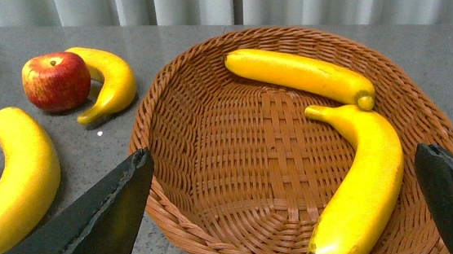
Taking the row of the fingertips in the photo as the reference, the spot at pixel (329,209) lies below it.
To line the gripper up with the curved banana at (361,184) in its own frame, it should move 7.2 centimeters to the right and 10.8 centimeters down.
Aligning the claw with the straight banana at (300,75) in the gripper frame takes 5.3 centimeters to the right and 11.4 centimeters down.
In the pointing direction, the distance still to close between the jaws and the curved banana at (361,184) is 8.6 centimeters.
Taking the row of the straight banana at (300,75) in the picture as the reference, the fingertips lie below it.
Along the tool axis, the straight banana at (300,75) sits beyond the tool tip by 25.7 centimeters.
